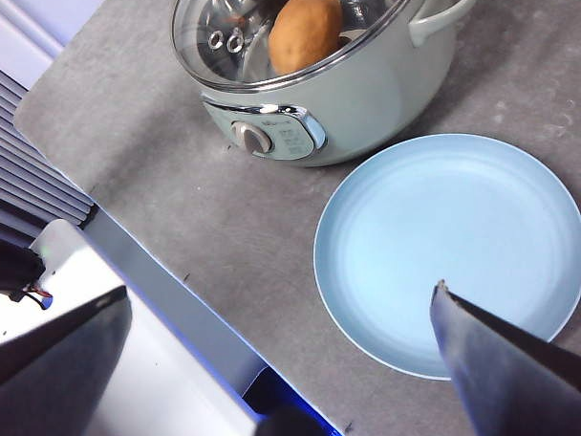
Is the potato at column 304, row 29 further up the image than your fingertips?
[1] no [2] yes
2
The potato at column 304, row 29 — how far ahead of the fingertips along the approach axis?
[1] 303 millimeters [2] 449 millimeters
1
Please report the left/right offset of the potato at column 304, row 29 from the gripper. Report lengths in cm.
2.0 centimeters to the right
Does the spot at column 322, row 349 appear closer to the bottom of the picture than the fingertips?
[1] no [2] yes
2
